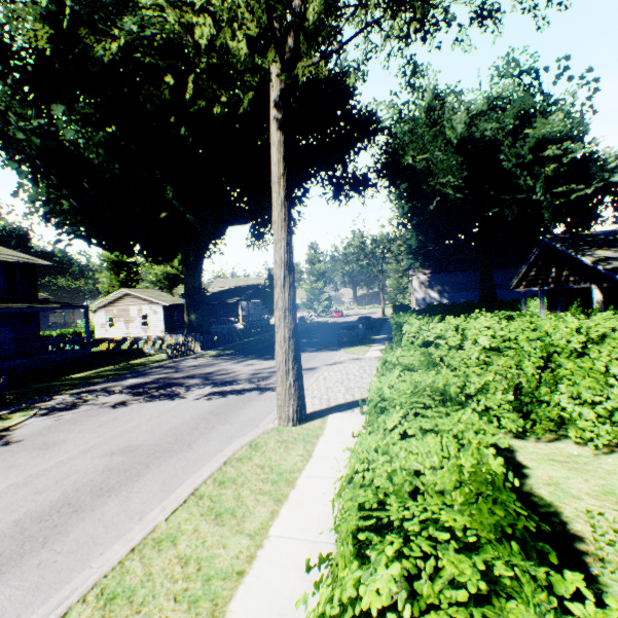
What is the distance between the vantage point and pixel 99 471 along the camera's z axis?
7941mm

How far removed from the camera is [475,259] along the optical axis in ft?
175

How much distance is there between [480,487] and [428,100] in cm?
3726

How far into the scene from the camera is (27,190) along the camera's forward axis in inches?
703

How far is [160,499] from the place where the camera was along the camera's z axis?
661 centimetres

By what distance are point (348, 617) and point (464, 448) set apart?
1.88 m

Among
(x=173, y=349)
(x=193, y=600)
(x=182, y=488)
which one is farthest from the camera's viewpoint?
(x=173, y=349)

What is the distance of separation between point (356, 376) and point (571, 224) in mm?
37770

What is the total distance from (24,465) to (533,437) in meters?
12.7

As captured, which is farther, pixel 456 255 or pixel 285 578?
pixel 456 255

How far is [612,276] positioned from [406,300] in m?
62.4

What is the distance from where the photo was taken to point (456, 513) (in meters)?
2.30

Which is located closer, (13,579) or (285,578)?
(285,578)

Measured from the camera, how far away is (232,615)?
3.91 metres

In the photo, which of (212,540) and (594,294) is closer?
(212,540)

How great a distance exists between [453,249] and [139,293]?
1613 inches

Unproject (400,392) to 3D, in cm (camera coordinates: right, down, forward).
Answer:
(147, 133, 526)

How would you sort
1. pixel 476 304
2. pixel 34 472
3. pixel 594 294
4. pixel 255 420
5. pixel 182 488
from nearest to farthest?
pixel 182 488
pixel 34 472
pixel 255 420
pixel 594 294
pixel 476 304

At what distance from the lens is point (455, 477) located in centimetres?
286

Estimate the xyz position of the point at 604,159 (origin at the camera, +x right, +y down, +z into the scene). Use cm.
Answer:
(3056, -1545, 3311)

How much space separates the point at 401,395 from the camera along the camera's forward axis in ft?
16.2

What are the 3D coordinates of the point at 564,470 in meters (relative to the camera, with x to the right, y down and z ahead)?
(5.06, 3.20, 6.49)

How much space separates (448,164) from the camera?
29928mm
